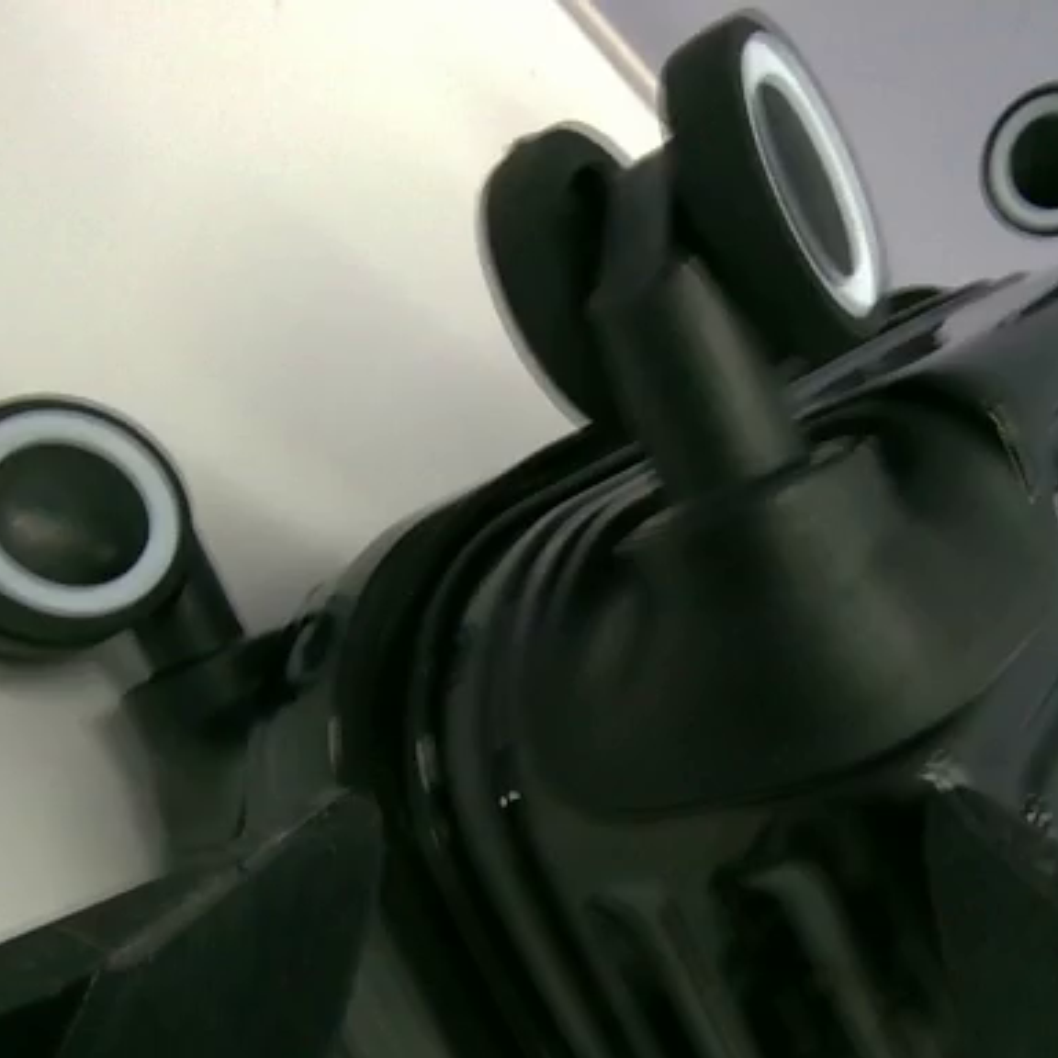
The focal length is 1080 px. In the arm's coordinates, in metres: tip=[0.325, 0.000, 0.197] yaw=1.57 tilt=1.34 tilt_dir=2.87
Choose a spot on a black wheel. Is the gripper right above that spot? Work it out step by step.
Black wheel: pixel (37, 535)
Where the gripper would land: (620, 794)
Offset right in the picture ≈ -0.038 m
Offset up in the picture ≈ 0.076 m
Picture right, in the arm's axes = (cos(yaw), sin(yaw)) = (cos(1.57), sin(1.57)) = (0.001, 1.000)
Picture up, in the arm's axes = (-sin(yaw), cos(yaw)) = (-1.000, 0.001)
Move = offset right × picture right + offset up × picture up = -0.038 × (0.001, 1.000) + 0.076 × (-1.000, 0.001) = (-0.076, -0.038) m
New position = tip + move = (0.325, 0.000) + (-0.076, -0.038) = (0.249, -0.038) m
Distance to move = √((-0.076)² + (-0.038)²) = 0.085 m
Lined up (within 0.02 m)? 0.085 ≥ 0.02, so no
